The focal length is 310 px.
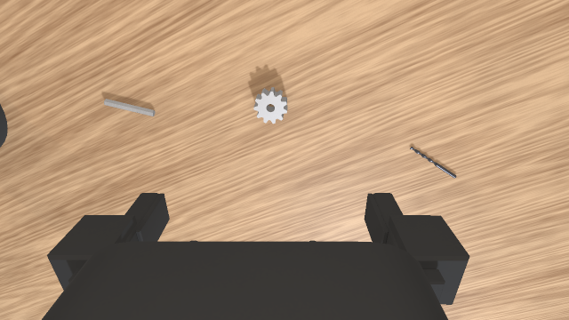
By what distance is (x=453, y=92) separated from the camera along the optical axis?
238mm

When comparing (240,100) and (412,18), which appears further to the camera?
(240,100)

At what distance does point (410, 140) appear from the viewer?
25.9cm

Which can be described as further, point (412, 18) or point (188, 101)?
point (188, 101)

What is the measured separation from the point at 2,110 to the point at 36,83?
0.146 feet

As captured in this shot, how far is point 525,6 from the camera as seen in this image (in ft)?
0.684

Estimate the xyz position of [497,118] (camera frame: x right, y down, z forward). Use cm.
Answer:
(17.1, -3.3, 24.8)

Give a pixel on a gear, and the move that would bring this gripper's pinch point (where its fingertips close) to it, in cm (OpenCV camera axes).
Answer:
[270,110], offset (-0.2, -6.0, 10.0)

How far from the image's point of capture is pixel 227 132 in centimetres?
26.2

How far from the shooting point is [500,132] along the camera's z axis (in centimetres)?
25.3

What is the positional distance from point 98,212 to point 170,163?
4.01 inches

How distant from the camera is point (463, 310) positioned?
0.364m

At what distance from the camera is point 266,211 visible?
0.302 m

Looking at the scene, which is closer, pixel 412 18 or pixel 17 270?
pixel 412 18

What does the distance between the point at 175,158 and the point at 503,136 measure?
0.280 metres

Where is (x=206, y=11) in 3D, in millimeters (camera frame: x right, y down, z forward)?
(-55, -105, 216)

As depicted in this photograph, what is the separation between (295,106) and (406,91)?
0.087m

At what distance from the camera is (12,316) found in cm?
40.0
